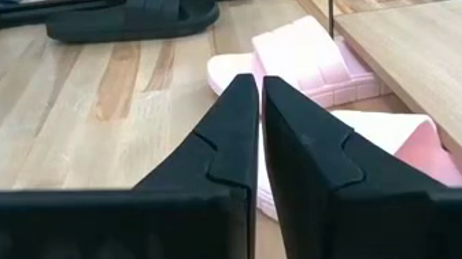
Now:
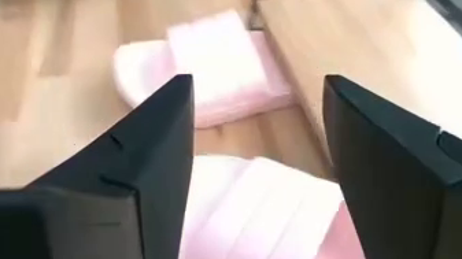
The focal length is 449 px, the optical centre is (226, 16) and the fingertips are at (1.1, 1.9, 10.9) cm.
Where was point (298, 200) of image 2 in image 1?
[373, 129]
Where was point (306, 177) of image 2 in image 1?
[381, 115]
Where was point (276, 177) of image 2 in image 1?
[353, 120]
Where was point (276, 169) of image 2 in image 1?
[352, 115]
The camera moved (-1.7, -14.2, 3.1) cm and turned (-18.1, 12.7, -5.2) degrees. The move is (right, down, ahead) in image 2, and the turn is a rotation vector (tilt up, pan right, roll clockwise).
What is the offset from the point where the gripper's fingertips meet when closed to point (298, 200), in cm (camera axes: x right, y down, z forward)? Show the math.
Match in image 1: (373, 129)
Lens distortion: small
With the camera's turn undone = (373, 129) rotated by (18.1, -12.7, 5.2) degrees = (262, -10)
Parallax in y = -10 − 200 = -210 px
Pixels from centre = -10 − 16 = -26 px
Depth = (focal length × move down − pixels from centre × move ahead) ÷ parallax = (449 × (-14.2) − (-26) × 3.1) ÷ (-210) = (-6375.8 − (-80.6)) ÷ (-210) = -6295.2 ÷ (-210) = 30.0 cm
Right of the camera = (x − centre x) × depth ÷ focal length = (298 − 226) × 30.0 ÷ 449 = 4.8 cm
Down from the camera = (y − centre y) × depth ÷ focal length = (200 − 16) × 30.0 ÷ 449 = 12.3 cm
Offset = (right, down, depth) − fingertips = (4.8, 12.3, 30.0) − (1.1, 1.9, 10.9) = (3.7, 10.4, 19.1) cm
Between the fingers? no
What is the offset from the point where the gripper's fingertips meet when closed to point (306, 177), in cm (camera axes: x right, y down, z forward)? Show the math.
Match in image 1: (381, 115)
Lens distortion: small
With the camera's turn undone = (381, 115) rotated by (18.1, -12.7, 5.2) degrees = (271, -22)
Parallax in y = -22 − 177 = -199 px
Pixels from centre = -22 − 16 = -38 px
Depth = (focal length × move down − pixels from centre × move ahead) ÷ parallax = (449 × (-14.2) − (-38) × 3.1) ÷ (-199) = (-6375.8 − (-117.8)) ÷ (-199) = -6258 ÷ (-199) = 31.4 cm
Right of the camera = (x − centre x) × depth ÷ focal length = (306 − 226) × 31.4 ÷ 449 = 5.6 cm
Down from the camera = (y − centre y) × depth ÷ focal length = (177 − 16) × 31.4 ÷ 449 = 11.3 cm
Offset = (right, down, depth) − fingertips = (5.6, 11.3, 31.4) − (1.1, 1.9, 10.9) = (4.5, 9.4, 20.5) cm
Between the fingers? no
